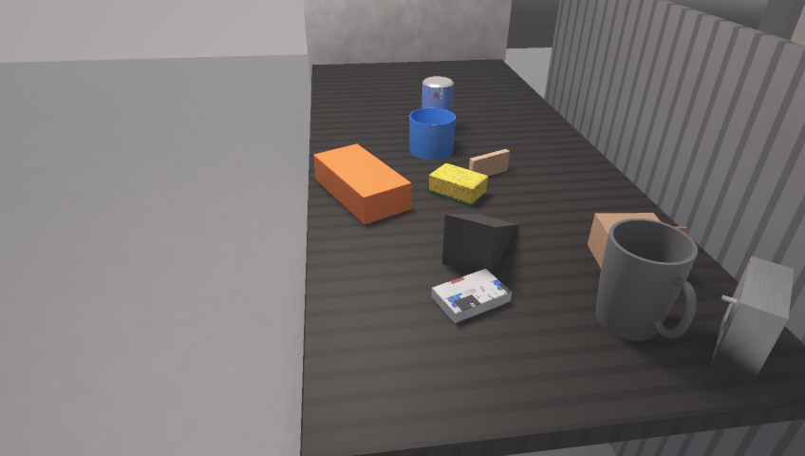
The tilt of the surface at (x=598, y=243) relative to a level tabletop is 90 deg.
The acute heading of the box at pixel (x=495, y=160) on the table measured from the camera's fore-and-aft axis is 59 deg.
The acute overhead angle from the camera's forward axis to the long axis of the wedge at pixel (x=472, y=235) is 26 deg.
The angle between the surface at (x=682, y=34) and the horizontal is 90 deg.
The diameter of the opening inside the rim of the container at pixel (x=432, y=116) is 91 mm.
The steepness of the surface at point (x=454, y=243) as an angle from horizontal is 90 deg.
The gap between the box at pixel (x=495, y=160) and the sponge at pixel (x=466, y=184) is 29 mm.
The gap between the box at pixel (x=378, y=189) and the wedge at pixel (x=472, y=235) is 108 mm.
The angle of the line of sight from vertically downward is 57 deg.
